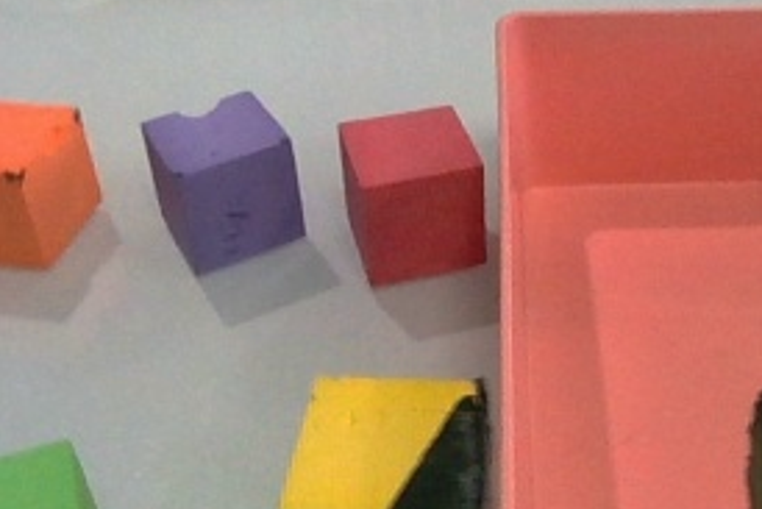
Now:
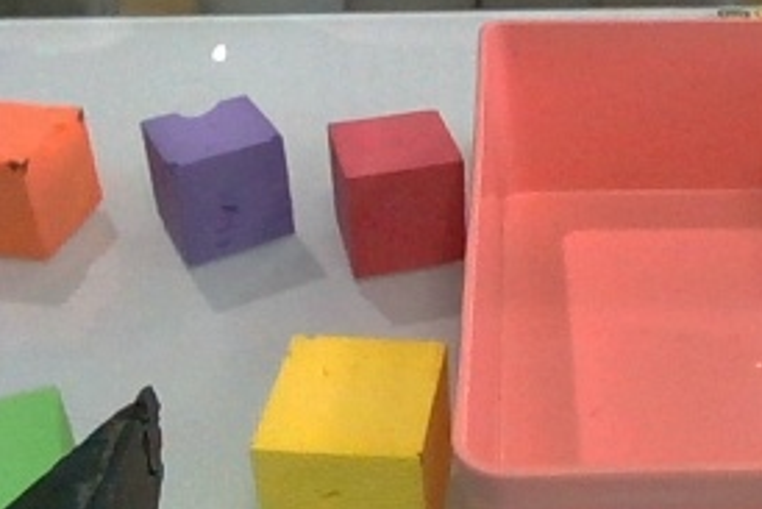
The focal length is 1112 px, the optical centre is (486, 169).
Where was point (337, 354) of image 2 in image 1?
[365, 398]
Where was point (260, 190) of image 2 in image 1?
[269, 195]
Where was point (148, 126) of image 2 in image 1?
[149, 128]
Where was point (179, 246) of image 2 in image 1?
[186, 253]
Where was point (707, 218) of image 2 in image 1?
[734, 214]
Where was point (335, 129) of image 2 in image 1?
[345, 128]
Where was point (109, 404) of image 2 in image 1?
[122, 434]
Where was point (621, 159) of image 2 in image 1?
[643, 152]
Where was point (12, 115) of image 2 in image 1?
[5, 118]
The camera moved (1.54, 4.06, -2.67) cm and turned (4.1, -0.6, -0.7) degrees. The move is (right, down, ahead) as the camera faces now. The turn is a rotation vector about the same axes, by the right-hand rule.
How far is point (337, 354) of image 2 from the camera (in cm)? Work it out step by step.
Same point in image 1: (365, 398)
Lens distortion: small
With the camera's turn undone = (365, 398) rotated by (-4.1, 0.6, 0.7) degrees = (371, 481)
Parallax in y = 481 - 354 = 127 px
Pixels from centre = 481 - 169 = 312 px
Depth = (focal length × move down - pixels from centre × move ahead) / parallax = (1112 × 4.06 - 312 × (-2.67)) / 127 = (4514.72 - (-833.04)) / 127 = 5347.76 / 127 = 42.1 cm
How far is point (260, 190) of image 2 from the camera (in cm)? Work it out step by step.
Same point in image 1: (269, 195)
Lens distortion: small
With the camera's turn undone = (269, 195) rotated by (-4.1, 0.6, 0.7) degrees = (279, 272)
Parallax in y = 272 - 190 = 82 px
Pixels from centre = 272 - 169 = 103 px
Depth = (focal length × move down - pixels from centre × move ahead) / parallax = (1112 × 4.06 - 103 × (-2.67)) / 82 = (4514.72 - (-275.01)) / 82 = 4789.73 / 82 = 58.4 cm
